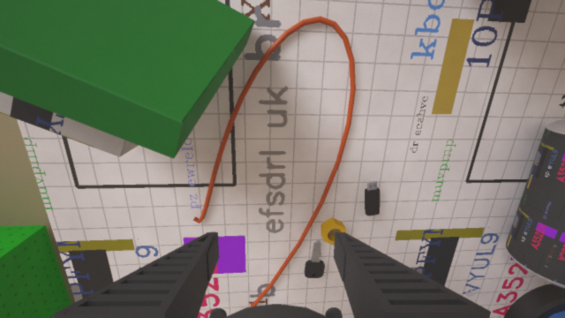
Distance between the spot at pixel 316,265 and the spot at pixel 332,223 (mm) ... 49
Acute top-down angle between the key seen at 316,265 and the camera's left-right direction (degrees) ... 85
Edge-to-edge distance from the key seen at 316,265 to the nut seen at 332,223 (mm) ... 6
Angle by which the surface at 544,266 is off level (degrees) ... 66
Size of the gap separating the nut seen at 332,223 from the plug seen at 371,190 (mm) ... 21
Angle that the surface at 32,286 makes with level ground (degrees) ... 90
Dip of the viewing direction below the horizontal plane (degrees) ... 70
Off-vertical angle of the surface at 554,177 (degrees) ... 2
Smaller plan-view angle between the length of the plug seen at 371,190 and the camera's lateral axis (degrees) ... 83
